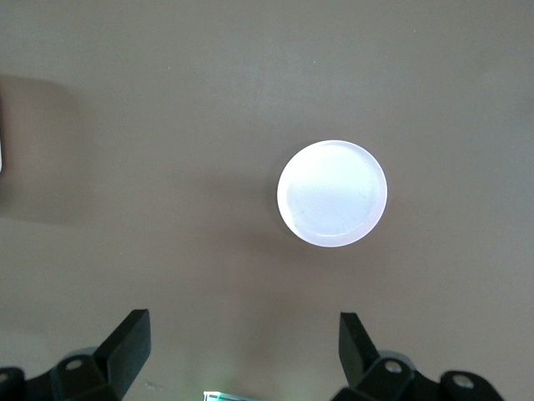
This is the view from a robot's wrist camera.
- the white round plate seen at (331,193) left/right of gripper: right
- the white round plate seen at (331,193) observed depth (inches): 22.3
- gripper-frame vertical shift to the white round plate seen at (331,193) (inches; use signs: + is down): -1.1
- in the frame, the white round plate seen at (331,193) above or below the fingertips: above
